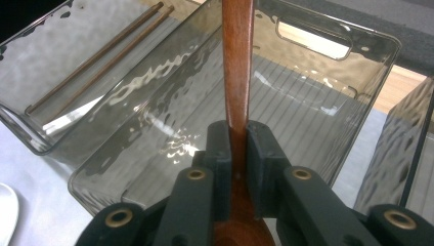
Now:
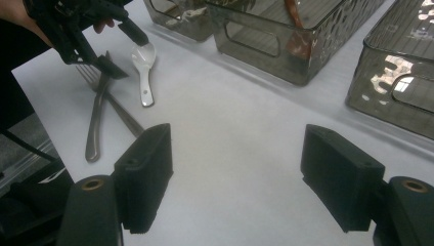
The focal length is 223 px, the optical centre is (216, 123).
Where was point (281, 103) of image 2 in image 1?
out of view
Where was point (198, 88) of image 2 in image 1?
out of view
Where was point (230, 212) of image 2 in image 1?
out of view
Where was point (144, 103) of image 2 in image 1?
out of view
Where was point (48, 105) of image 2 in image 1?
out of view
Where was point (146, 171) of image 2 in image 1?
on the gripper
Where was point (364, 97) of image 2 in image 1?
out of view
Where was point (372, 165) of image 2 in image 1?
on the gripper
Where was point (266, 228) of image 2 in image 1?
out of view
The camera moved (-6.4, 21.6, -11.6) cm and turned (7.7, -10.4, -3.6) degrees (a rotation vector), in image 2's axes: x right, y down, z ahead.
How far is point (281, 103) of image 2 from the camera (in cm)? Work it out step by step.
In image 1: out of view, so can't triangulate
Depth ≈ 26.0 cm
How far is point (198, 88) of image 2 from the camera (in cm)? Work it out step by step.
In image 1: out of view, so can't triangulate
Depth ≈ 30.4 cm
